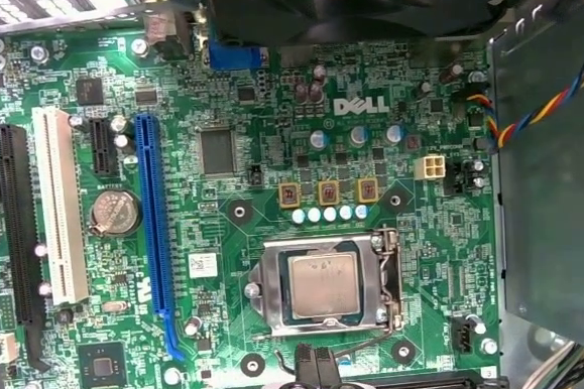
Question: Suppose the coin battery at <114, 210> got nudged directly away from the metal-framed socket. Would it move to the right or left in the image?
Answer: left

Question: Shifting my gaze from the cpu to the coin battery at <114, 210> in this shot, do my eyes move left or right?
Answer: left

